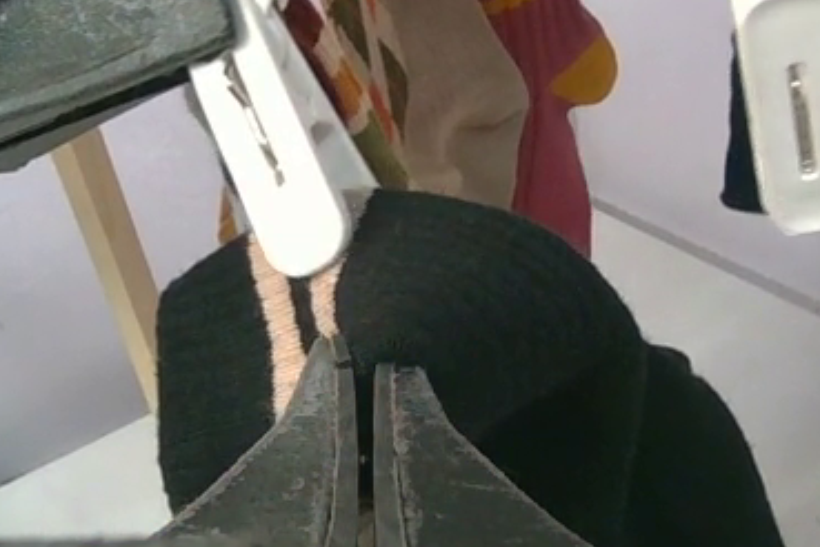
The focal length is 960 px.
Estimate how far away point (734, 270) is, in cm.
87.0
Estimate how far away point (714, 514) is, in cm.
16.9
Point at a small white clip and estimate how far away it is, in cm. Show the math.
Location: (283, 141)
Edge pixels: (206, 115), (319, 82)
Size in pixels = sqrt((319 - 206)^2 + (115 - 82)^2) = 118 px
Real size: about 1.9 cm
Distance = focal length * real size / size in pixels = 960 * 1.9 / 118 = 15.5 cm
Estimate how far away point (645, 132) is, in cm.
94.4
